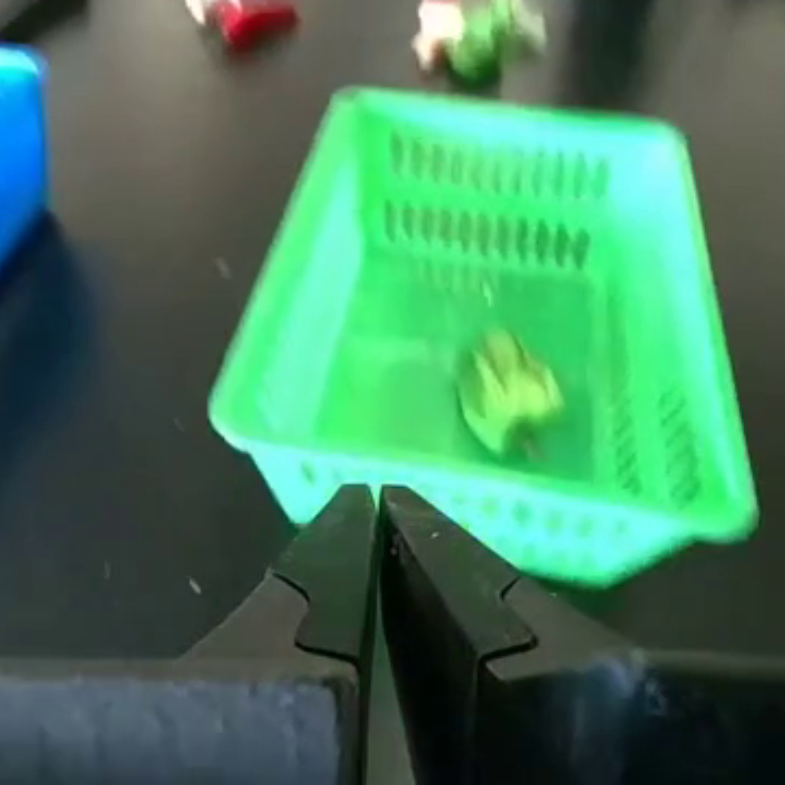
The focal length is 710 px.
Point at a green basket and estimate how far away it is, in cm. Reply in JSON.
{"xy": [489, 214], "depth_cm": 25.4}
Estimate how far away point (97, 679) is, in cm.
3.4
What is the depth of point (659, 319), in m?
0.196
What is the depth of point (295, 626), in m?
0.063
